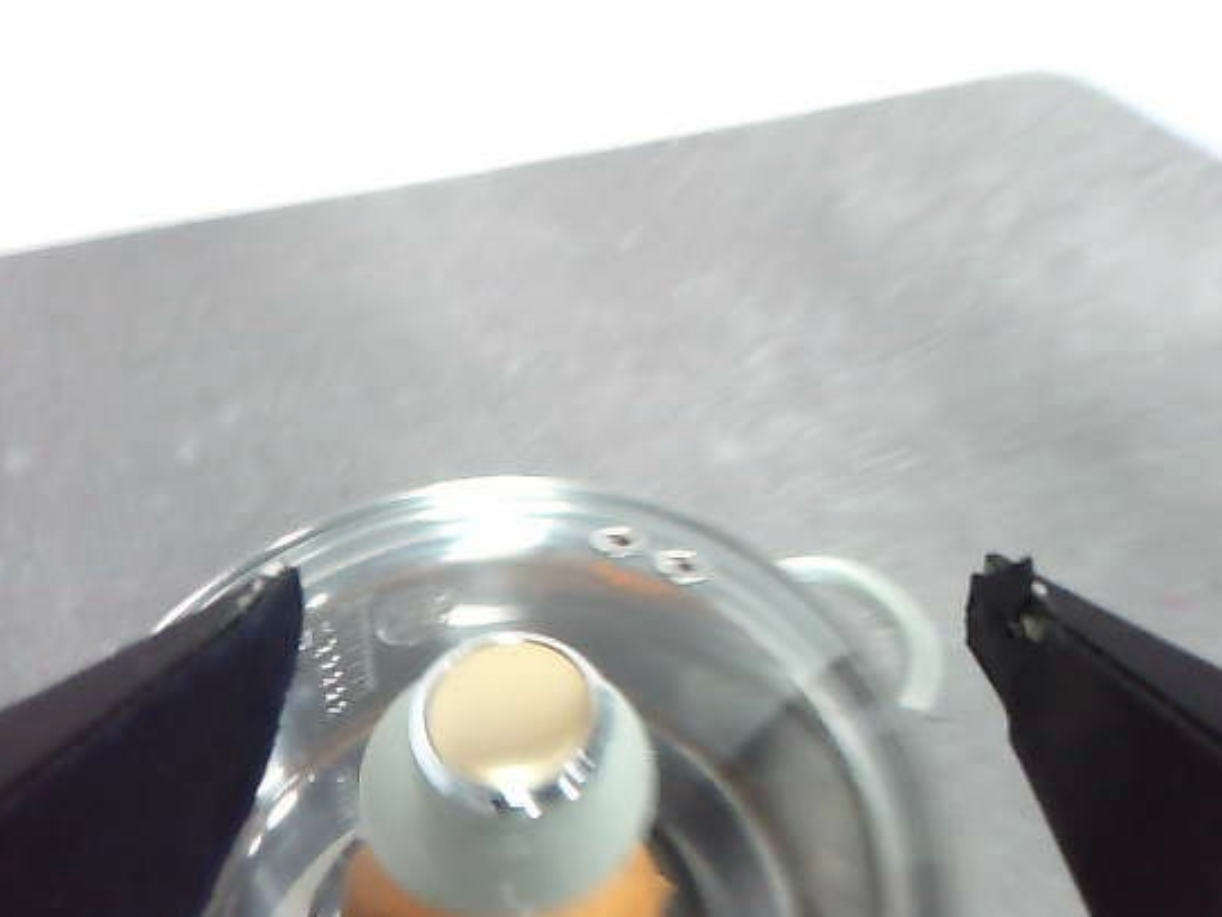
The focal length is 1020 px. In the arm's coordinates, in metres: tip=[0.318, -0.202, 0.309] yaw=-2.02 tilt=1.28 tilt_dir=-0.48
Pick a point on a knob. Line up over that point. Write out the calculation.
Knob: at (506, 774)
Spot straight below the gripper: below the image
Error right in the image ≈ -0.021 m
Error up in the image ≈ 0.036 m
Image right, in the arm's axes = (cos(yaw), sin(yaw)) = (cos(-2.02), sin(-2.02)) = (-0.434, -0.901)
Image up, in the arm's axes = (-sin(yaw), cos(yaw)) = (0.901, -0.434)
Move = error right × image right + error up × image up = -0.021 × (-0.434, -0.901) + 0.036 × (0.901, -0.434) = (0.042, 0.003) m
Target = tip + move = (0.318, -0.202) + (0.042, 0.003) = (0.360, -0.199) m
Length of the move = √(0.042² + 0.003²) = 0.042 m
Lined up to begin with (within 0.02 m)? 0.042 ≥ 0.02, so no
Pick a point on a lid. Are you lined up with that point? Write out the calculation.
Lid: at (692, 724)
Spot straight below the gripper: below the image
Error right in the image ≈ 0.038 m
Error up in the image ≈ 0.127 m
Image right, in the arm's axes = (cos(yaw), sin(yaw)) = (cos(-2.02), sin(-2.02)) = (-0.434, -0.901)
Image up, in the arm's axes = (-sin(yaw), cos(yaw)) = (0.901, -0.434)
Move = error right × image right + error up × image up = 0.038 × (-0.434, -0.901) + 0.127 × (0.901, -0.434) = (0.098, -0.089) m
Target = tip + move = (0.318, -0.202) + (0.098, -0.089) = (0.416, -0.291) m
Length of the move = √(0.098² + (-0.089)²) = 0.132 m
Lined up (within 0.02 m)? 0.132 ≥ 0.02, so no
